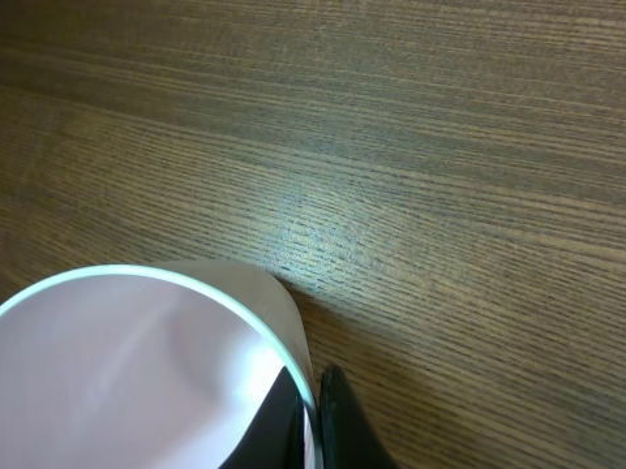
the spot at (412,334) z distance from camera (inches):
6.1
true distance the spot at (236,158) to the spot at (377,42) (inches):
3.0
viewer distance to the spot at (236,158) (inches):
7.2
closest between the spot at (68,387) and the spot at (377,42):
spot at (68,387)
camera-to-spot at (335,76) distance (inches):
7.1
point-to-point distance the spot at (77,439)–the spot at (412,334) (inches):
4.3
